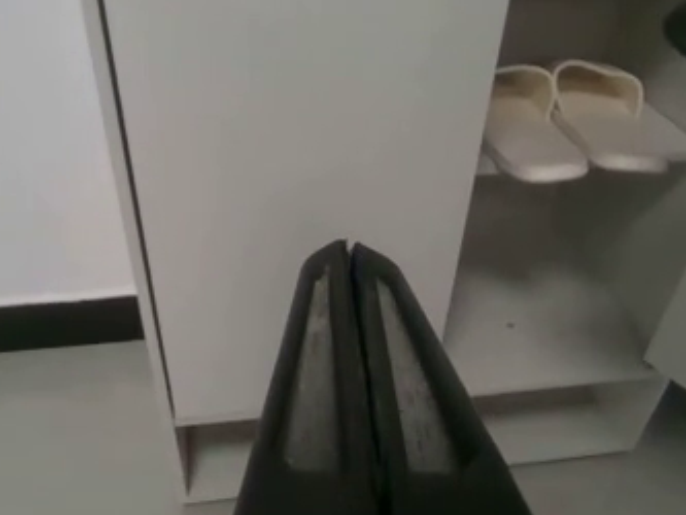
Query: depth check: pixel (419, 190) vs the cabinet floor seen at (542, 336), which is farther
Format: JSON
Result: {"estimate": "cabinet floor seen at (542, 336)"}
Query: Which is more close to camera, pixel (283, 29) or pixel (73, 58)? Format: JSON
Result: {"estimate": "pixel (283, 29)"}
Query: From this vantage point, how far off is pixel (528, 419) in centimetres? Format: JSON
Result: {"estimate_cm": 79.1}
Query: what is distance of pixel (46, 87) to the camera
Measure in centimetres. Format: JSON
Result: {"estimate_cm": 66.5}
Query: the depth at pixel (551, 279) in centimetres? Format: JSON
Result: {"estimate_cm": 78.9}
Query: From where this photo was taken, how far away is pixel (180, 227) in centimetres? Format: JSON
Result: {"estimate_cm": 45.9}
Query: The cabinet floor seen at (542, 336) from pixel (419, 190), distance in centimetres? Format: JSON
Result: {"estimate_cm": 30.9}
